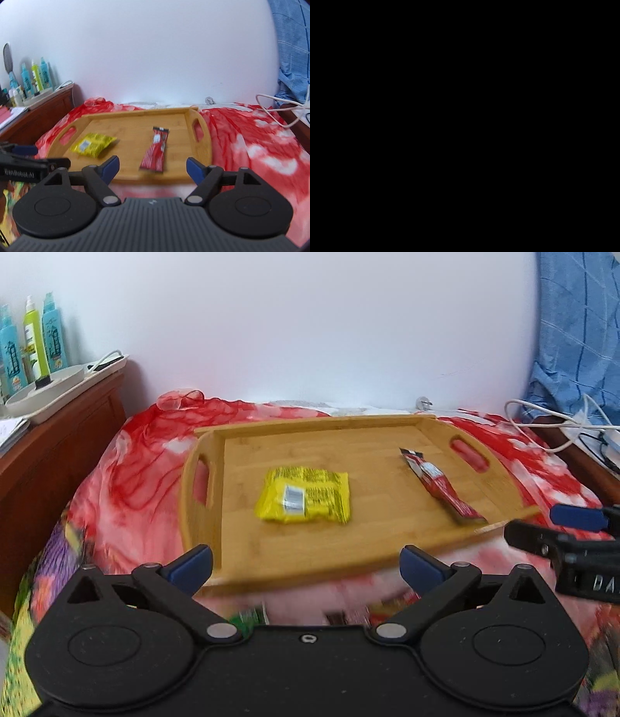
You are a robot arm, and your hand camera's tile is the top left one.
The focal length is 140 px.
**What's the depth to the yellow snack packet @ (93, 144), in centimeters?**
Maybe 29.6 cm.

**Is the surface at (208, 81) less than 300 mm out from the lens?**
No.

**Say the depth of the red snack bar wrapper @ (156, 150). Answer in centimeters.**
About 25.7 cm from the camera.

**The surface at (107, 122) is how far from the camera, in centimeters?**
That's 42.3 cm.

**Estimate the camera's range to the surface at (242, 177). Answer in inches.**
2.8 in or so.

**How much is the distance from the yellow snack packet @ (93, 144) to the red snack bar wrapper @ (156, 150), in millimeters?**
Around 142 mm.

